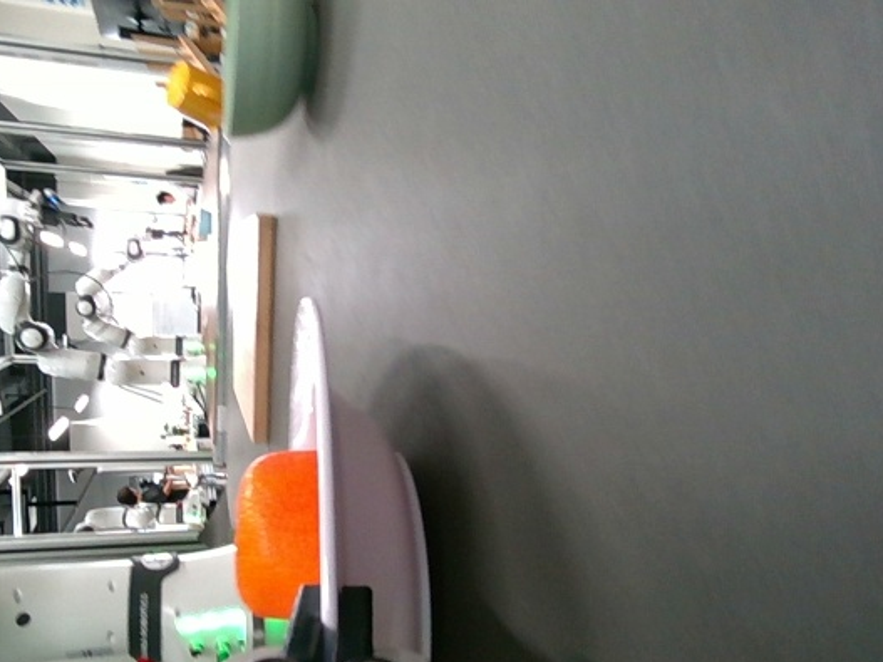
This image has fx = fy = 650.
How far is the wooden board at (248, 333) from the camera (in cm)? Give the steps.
Physical span ≈ 23.2 cm
Opposite edges: (246, 422), (253, 215)
Span in the image = √((253 - 246)² + (422 - 215)²) = 207 px
Depth = focal length × physical span / span in the image = 650 × 23.2 / 207 = 72.9 cm
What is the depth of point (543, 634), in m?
0.154
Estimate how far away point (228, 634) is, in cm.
73.6
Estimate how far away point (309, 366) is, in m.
0.267
